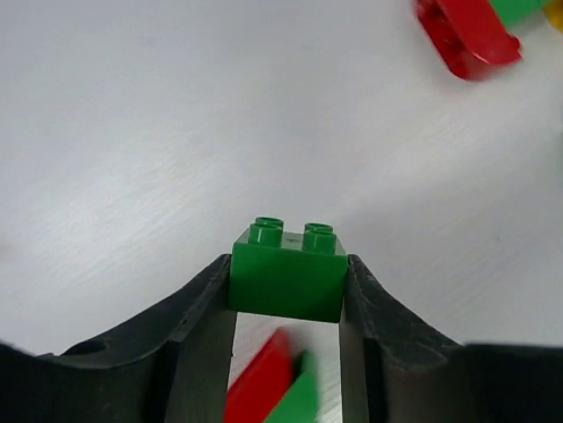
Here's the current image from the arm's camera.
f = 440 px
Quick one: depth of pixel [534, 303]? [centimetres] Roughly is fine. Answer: Depth: 23 centimetres.
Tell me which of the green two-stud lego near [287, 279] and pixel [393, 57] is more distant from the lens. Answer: Pixel [393, 57] is farther.
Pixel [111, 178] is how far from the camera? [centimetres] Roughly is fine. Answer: Estimated at 24 centimetres.
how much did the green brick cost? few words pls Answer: can't tell from a photo
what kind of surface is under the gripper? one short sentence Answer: It's a plain, smooth, light grey or white surface.
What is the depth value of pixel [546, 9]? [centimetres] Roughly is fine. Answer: 22 centimetres from the camera.
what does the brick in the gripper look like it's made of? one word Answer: plastic
